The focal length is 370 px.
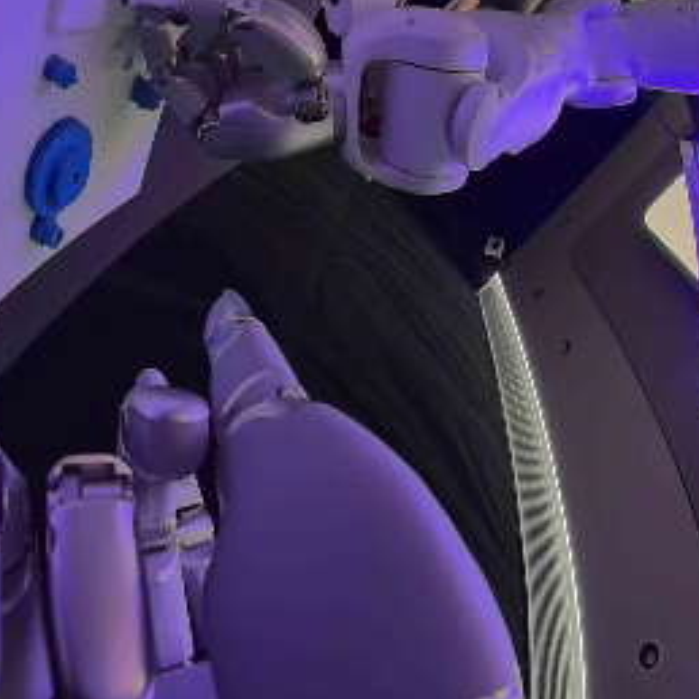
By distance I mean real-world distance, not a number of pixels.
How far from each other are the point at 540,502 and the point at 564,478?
14.7 centimetres

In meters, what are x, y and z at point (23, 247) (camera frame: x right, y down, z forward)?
(-0.232, -0.075, 0.199)

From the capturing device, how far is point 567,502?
4.790ft

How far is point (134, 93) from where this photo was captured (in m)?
0.242

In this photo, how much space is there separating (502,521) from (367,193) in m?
1.788

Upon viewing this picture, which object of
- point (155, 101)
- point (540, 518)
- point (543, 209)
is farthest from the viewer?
point (543, 209)

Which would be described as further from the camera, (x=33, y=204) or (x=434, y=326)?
(x=434, y=326)

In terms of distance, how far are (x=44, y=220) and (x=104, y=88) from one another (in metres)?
0.090

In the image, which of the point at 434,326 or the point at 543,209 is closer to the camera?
the point at 434,326

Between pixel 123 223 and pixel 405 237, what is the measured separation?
226.8 centimetres

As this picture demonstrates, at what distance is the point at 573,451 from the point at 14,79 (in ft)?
6.574

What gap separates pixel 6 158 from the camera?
5.70 inches

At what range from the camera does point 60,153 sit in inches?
7.09

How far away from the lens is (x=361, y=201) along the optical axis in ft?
7.380

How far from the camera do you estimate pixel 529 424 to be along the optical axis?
1.941 metres

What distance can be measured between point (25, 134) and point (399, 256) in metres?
2.078

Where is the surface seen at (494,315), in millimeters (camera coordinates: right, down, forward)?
(1164, -244, 2923)

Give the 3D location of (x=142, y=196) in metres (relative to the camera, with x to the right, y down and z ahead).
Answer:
(-0.236, -0.159, 0.386)

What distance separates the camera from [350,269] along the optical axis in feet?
4.989

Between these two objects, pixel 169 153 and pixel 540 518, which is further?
pixel 540 518

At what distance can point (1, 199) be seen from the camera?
0.507ft

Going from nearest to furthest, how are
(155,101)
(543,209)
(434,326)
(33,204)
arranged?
(33,204)
(155,101)
(434,326)
(543,209)

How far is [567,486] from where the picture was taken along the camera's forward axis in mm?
1515
